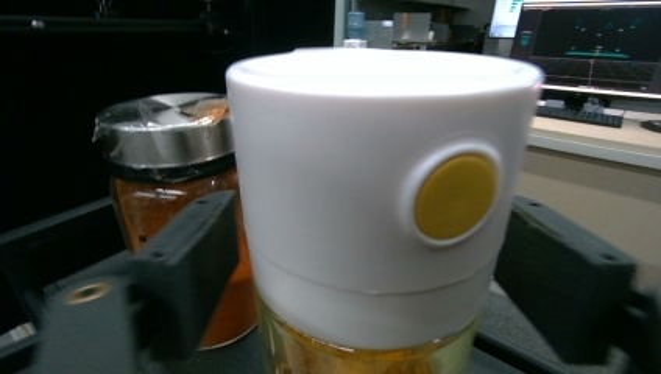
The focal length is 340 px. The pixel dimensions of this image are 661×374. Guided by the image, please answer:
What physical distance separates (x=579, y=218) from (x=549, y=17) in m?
0.99

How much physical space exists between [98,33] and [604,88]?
197.8 centimetres

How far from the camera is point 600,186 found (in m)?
1.22

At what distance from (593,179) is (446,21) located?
16.645 feet

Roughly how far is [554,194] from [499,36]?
11.296 ft

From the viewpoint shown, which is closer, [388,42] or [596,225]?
[596,225]

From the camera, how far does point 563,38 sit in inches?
62.36

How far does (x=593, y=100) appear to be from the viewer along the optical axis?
158.4 centimetres

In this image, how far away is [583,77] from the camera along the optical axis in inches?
61.23

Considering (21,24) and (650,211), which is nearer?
(21,24)

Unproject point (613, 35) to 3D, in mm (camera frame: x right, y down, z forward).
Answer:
(1218, -654, 1448)

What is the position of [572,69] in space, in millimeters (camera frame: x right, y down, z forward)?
(1141, -553, 1579)

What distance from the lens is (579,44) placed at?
154.4 centimetres

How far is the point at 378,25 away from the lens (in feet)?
16.79

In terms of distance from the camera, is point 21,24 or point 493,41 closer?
point 21,24

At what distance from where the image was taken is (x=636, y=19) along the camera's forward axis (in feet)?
4.54

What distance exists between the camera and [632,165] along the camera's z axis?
1.14 meters

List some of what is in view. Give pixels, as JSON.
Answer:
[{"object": "round yellow button", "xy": [454, 195]}]
